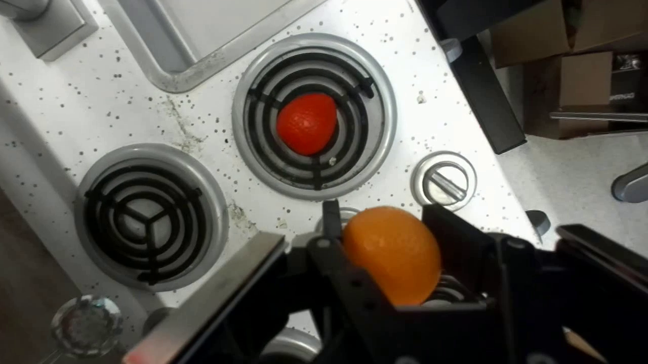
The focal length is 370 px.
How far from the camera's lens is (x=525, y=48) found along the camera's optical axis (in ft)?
2.436

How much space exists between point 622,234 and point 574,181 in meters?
0.200

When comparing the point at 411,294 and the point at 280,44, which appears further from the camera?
the point at 280,44

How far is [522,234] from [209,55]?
0.313m

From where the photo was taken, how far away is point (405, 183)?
33.1cm

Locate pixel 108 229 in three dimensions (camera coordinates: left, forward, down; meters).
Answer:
(0.194, 0.334, 0.042)

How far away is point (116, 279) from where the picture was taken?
0.351 meters

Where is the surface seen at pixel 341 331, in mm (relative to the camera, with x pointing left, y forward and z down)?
(-4, 88, 35)

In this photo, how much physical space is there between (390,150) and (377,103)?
44 mm

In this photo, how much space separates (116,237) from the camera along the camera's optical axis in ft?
1.108

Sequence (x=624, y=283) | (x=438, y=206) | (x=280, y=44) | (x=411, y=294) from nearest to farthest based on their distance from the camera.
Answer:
(x=624, y=283)
(x=411, y=294)
(x=438, y=206)
(x=280, y=44)

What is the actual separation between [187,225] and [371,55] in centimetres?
21.8

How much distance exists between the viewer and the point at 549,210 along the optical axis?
3.003ft

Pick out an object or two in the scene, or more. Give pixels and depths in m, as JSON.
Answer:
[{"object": "orange bowl", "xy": [392, 253], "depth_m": 0.128}]

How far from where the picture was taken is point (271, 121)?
1.038 ft

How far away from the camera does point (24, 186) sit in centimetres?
33.5

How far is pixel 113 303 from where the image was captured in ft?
1.190

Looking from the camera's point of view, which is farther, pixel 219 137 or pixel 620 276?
pixel 219 137
